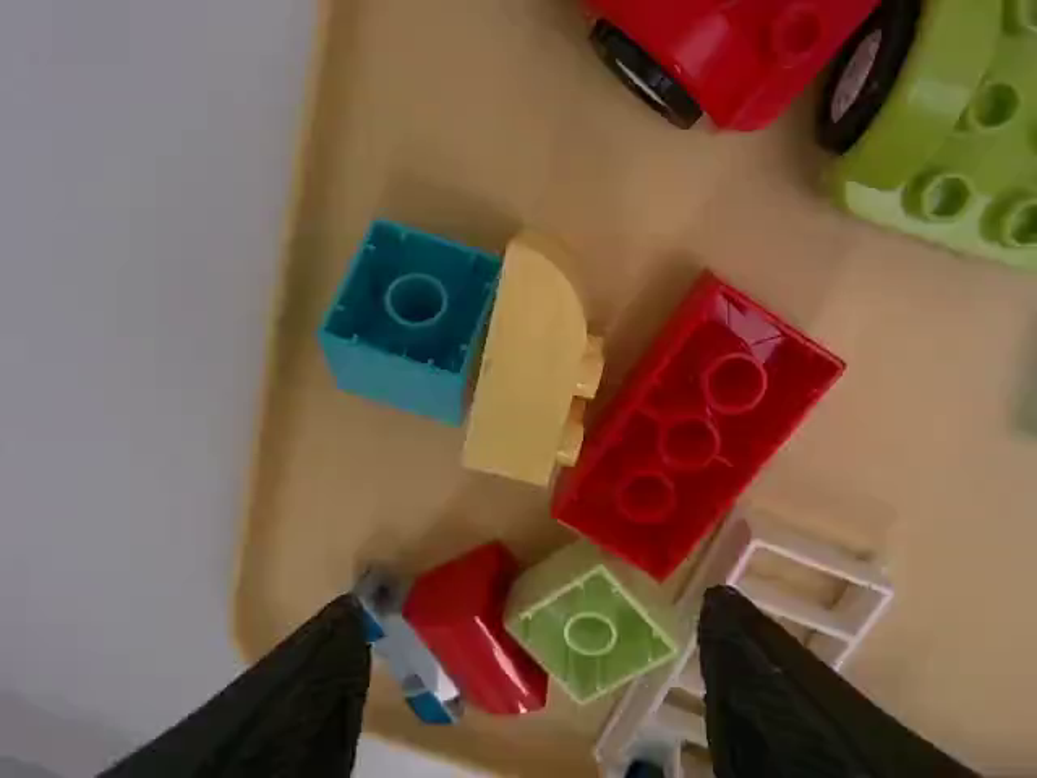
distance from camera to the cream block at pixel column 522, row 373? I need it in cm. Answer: about 13.0 cm
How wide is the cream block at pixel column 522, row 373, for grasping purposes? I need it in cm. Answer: about 2.4 cm
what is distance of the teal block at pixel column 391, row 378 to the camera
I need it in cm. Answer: about 13.9 cm
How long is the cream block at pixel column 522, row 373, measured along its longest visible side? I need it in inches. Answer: about 1.8 in
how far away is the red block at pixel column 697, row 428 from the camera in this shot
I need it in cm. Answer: about 14.2 cm
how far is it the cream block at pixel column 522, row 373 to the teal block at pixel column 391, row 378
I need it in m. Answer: about 0.030 m
